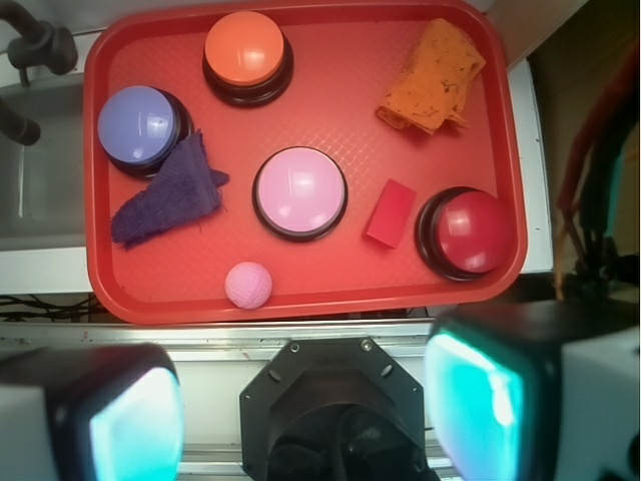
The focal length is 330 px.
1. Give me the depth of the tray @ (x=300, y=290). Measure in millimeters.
roughly 308 mm
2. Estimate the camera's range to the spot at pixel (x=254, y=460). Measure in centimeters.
roughly 26.9 cm
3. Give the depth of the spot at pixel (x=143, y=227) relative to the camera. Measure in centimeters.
roughly 30.2 cm
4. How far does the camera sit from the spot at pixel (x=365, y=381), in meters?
roughly 0.257 m
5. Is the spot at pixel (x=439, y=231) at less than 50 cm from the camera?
yes
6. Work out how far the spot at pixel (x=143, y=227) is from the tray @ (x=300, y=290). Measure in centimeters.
roughly 15.7 cm
